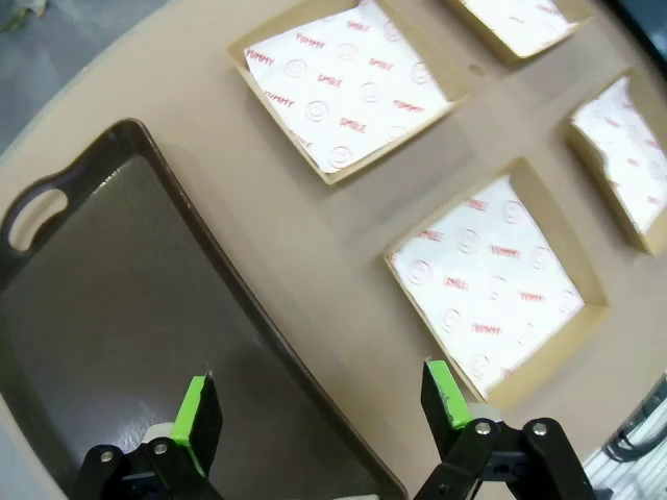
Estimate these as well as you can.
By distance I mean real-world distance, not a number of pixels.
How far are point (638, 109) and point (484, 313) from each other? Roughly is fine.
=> ~28 centimeters
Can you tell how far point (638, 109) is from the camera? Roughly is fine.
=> It's roughly 28 centimeters from the lens.
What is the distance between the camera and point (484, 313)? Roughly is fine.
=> The depth is 27 centimeters.
